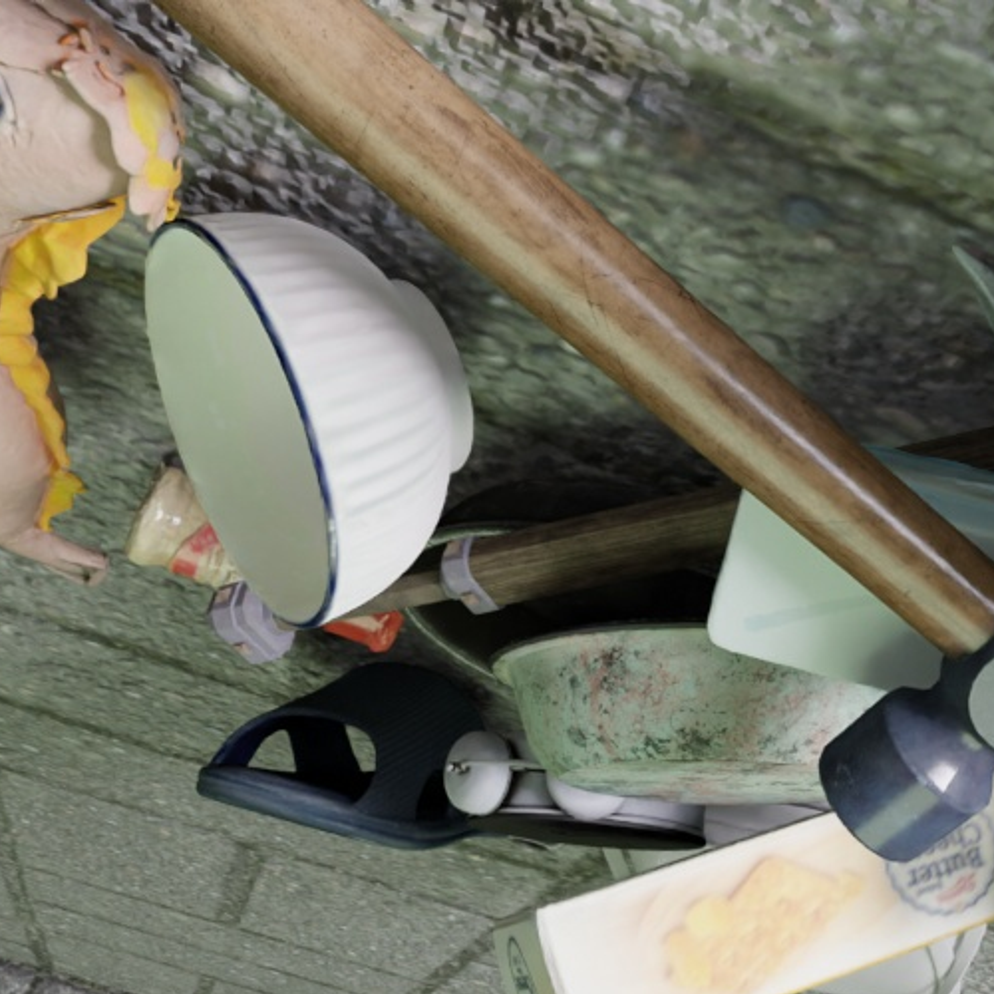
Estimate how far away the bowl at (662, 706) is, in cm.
60.9
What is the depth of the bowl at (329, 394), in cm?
52.7
